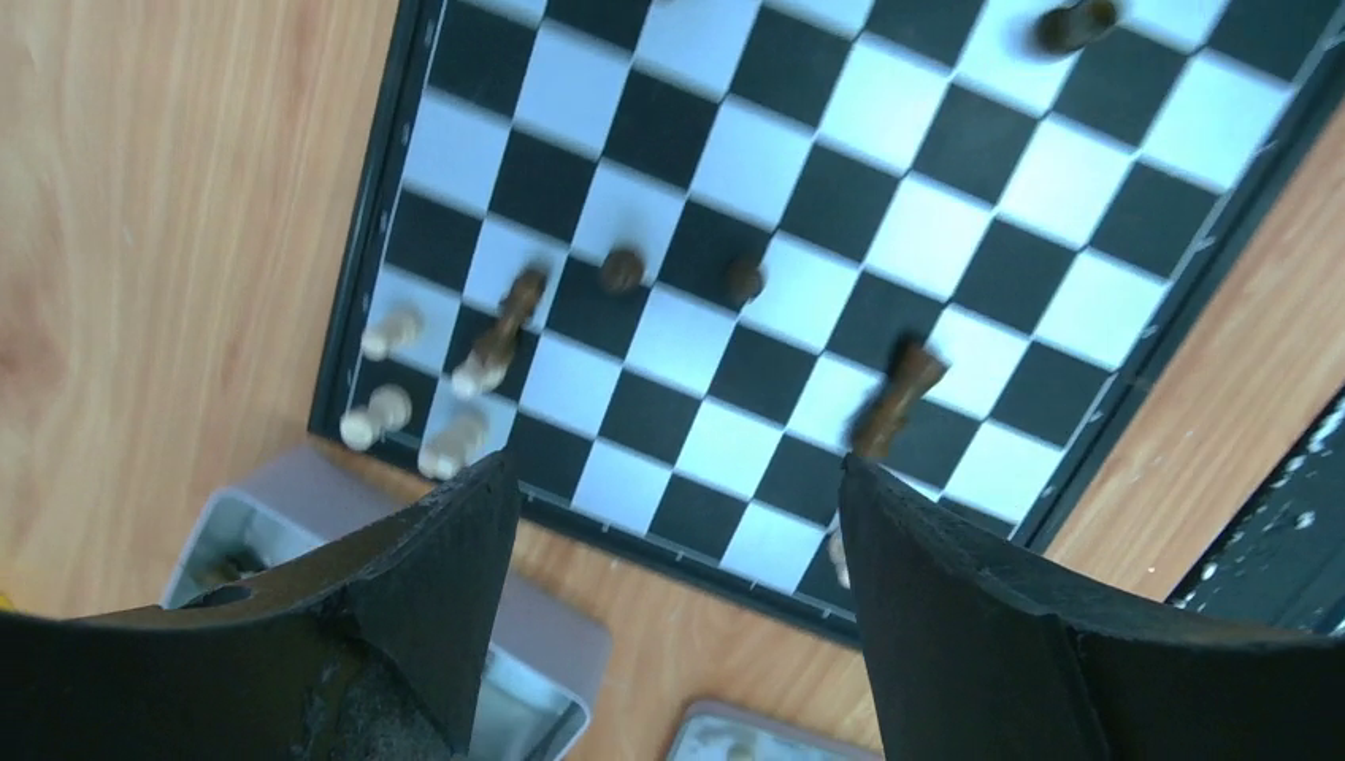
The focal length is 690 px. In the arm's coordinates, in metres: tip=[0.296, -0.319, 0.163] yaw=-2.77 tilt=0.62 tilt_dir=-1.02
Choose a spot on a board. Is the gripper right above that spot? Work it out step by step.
Board: at (982, 197)
Where the gripper would land: (720, 342)
Gap right in the image ~ 0.093 m
Gap up in the image ~ 0.057 m
Image right, in the arm's axes = (cos(yaw), sin(yaw)) = (cos(-2.77), sin(-2.77)) = (-0.932, -0.363)
Image up, in the arm's axes = (-sin(yaw), cos(yaw)) = (0.363, -0.932)
Move = gap right * image right + gap up * image up = 0.093 * (-0.932, -0.363) + 0.057 * (0.363, -0.932) = (-0.066, -0.087) m
Goal = tip + move = (0.296, -0.319) + (-0.066, -0.087) = (0.230, -0.406) m
Length of the move = sqrt((-0.066)**2 + (-0.087)**2) = 0.109 m
Lined up (within 0.02 m)? 0.109 >= 0.02, so no
